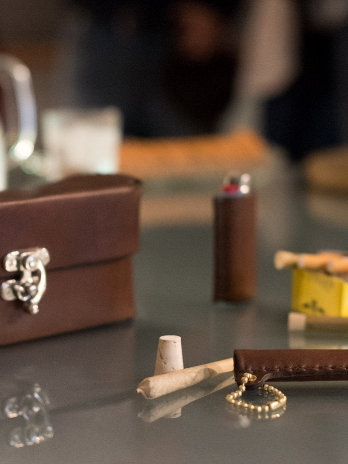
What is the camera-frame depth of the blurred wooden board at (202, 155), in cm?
157.4
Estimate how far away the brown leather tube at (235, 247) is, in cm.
90.3
